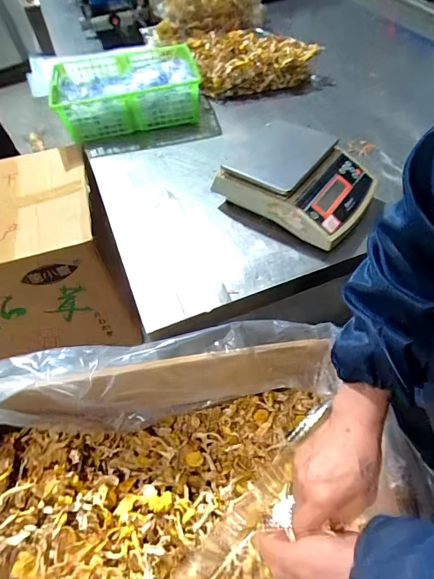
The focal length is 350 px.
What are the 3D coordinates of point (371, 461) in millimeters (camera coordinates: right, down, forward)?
(145, 161, 330)

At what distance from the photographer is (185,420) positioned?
0.70m

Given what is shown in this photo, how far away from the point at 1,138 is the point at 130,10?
717 mm

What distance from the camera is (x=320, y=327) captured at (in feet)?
1.79

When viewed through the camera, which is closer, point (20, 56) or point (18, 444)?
point (18, 444)

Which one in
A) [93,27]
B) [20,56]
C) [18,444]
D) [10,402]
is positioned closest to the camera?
[10,402]

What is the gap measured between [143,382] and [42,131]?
2069mm

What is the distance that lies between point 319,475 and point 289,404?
308mm

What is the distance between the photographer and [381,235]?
34.7 cm

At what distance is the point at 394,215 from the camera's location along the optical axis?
346 mm

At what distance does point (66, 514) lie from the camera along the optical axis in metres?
0.50

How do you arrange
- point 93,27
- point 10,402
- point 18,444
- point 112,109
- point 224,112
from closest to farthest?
point 10,402, point 18,444, point 112,109, point 224,112, point 93,27

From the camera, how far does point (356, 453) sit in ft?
1.09

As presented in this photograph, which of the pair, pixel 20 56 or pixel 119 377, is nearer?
pixel 119 377

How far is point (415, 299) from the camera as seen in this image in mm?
333

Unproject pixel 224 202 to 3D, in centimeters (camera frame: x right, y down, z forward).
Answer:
(1.4, -16.5, 67.0)

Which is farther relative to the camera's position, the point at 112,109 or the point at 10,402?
the point at 112,109

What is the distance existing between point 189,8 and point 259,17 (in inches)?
10.29

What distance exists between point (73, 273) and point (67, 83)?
0.45 metres

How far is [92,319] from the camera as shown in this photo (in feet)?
3.70

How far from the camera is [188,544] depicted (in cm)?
51.1

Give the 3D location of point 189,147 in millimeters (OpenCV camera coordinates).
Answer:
(-64, -327, 813)

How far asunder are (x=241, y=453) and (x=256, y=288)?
0.972ft
